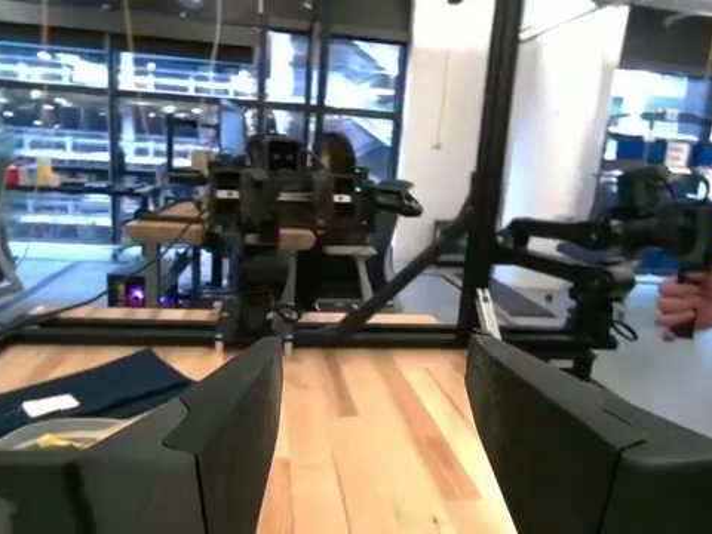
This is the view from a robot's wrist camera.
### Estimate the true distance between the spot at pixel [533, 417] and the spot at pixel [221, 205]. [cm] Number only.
54

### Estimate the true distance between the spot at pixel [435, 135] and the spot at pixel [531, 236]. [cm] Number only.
348

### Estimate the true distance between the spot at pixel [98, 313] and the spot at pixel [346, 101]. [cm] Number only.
375

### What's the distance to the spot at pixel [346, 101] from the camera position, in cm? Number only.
422

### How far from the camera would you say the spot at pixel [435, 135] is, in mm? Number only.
4302

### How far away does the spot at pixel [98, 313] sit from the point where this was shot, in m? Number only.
0.82

